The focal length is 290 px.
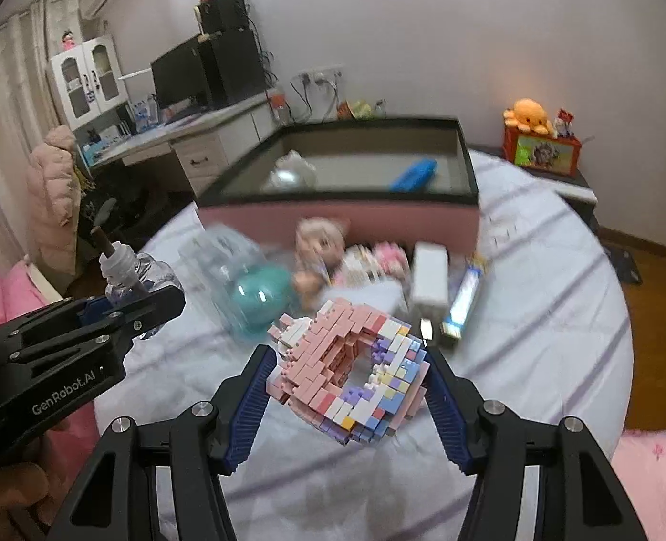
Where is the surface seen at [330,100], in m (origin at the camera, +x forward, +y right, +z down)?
(1.286, -0.021, -0.839)

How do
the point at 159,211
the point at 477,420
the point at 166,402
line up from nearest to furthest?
the point at 477,420 < the point at 166,402 < the point at 159,211

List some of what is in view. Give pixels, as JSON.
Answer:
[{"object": "brick donut", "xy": [351, 371]}]

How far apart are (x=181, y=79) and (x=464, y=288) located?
71.94 inches

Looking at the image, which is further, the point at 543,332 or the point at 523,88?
the point at 523,88

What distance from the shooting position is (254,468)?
13.8 cm

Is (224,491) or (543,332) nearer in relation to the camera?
(224,491)

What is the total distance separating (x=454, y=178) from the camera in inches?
12.68

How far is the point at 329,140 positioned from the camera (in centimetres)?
43.0

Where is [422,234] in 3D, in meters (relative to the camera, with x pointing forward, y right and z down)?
(0.236, 0.074, -0.030)

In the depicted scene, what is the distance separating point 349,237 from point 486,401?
0.662 ft

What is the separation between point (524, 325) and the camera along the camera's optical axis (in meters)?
0.172

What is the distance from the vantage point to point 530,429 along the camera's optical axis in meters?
0.062

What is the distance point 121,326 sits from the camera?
11.2 cm

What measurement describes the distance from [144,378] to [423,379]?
0.219 meters

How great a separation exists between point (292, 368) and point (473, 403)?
62 mm

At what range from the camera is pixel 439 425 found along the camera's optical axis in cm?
8.3

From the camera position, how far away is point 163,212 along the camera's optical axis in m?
2.188
